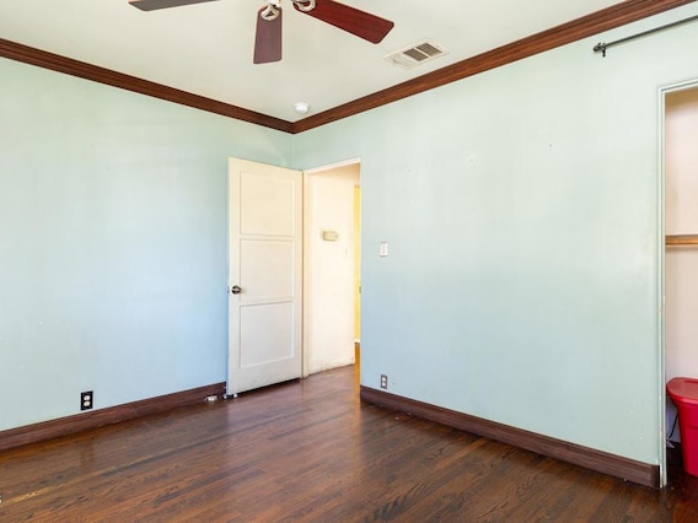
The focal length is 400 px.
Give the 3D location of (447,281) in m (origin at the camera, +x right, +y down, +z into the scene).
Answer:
(0.77, 0.16, 3.17)

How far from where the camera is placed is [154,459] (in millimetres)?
2563

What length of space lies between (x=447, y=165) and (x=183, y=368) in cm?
286

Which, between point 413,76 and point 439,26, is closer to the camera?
point 439,26

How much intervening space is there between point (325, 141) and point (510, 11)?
2.12 meters

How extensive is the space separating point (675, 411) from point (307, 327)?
3137 millimetres

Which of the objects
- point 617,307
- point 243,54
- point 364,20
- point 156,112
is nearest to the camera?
point 364,20

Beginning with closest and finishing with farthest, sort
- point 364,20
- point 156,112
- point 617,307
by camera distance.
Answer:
point 364,20, point 617,307, point 156,112

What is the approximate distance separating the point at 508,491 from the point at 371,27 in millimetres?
2571

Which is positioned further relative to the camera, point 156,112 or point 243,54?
point 156,112

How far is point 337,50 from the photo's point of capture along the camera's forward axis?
2872 mm

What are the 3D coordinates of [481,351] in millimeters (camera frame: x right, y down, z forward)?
(963, 659, 2964)

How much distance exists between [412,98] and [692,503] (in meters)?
3.19

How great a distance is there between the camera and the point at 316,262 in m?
4.62

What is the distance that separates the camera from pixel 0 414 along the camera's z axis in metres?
2.68

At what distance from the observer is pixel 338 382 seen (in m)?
4.26

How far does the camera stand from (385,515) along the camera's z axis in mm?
2014

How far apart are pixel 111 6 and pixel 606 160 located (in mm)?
3077

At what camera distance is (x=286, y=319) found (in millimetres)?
4211

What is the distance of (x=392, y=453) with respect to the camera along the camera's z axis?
267 cm

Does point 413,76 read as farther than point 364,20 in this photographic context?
Yes

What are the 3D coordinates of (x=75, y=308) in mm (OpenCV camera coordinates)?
(-2056, 355, 2995)

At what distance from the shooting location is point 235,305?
379 cm
